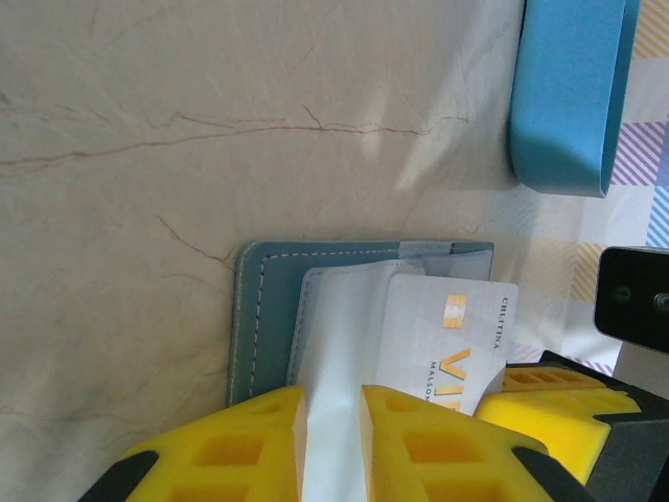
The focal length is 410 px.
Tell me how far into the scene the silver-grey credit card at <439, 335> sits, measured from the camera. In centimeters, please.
The camera is 13.0 cm from the silver-grey credit card at <439, 335>.
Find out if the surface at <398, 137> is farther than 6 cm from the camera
Yes.
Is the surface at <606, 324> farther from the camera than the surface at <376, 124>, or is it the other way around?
The surface at <606, 324> is further.
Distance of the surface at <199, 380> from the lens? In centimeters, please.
Maybe 7.8 cm.
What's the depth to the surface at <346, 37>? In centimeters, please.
9.9 cm.
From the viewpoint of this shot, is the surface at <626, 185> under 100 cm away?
Yes.
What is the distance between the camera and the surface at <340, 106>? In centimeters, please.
The camera is 10.1 cm from the surface at <340, 106>.
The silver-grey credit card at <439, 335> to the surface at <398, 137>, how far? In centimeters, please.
6.3 cm
